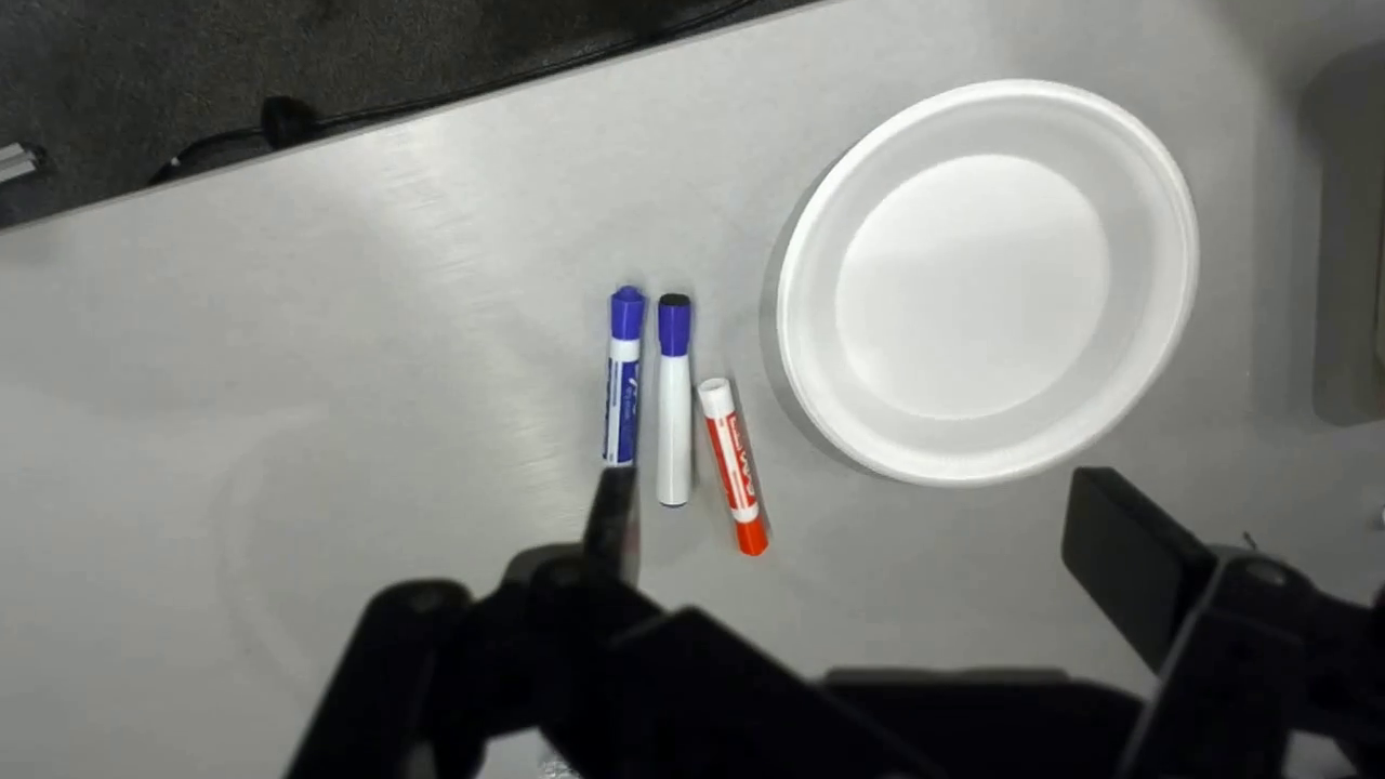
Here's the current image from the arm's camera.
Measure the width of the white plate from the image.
The width across the white plate works out to 22.7 centimetres.

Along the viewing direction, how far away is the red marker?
Along the camera's viewing axis, the red marker is 45.2 centimetres out.

